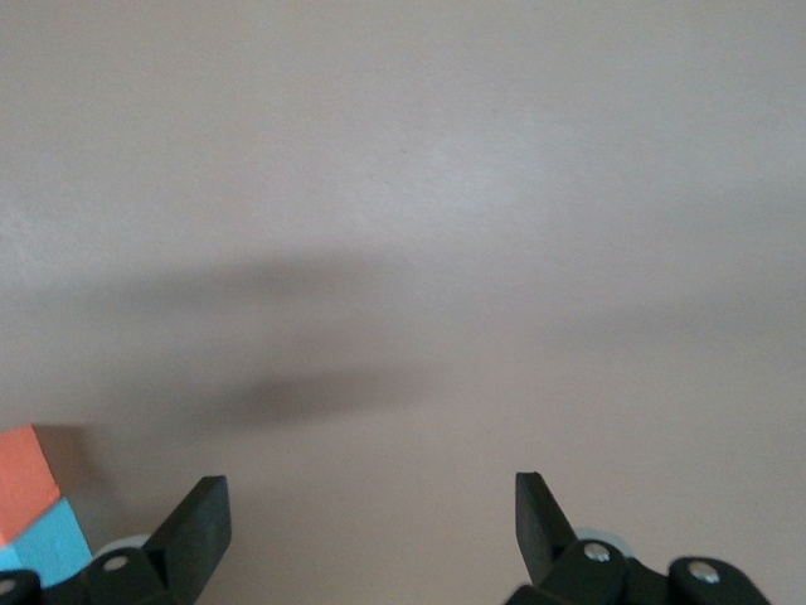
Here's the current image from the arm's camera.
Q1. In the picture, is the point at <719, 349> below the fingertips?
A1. No.

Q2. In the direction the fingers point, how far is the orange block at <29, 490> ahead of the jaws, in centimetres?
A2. Roughly 17.8 centimetres ahead of the tips.

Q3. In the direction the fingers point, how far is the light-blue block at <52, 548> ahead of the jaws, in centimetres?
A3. Roughly 17.5 centimetres ahead of the tips.

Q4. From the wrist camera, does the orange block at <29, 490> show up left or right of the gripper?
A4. Left, as far as I can tell.

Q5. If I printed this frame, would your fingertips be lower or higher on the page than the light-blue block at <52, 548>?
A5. The fingertips are higher in the frame.

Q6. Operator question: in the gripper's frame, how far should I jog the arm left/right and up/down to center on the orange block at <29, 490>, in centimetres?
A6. To center the orange block at <29, 490> on the tool axis, the gripper moves 26.0 centimetres to the left and 9.6 centimetres down.

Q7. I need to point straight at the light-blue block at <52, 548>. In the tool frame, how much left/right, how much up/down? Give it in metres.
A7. The gripper should go 0.244 metres to the left and 0.139 metres down.

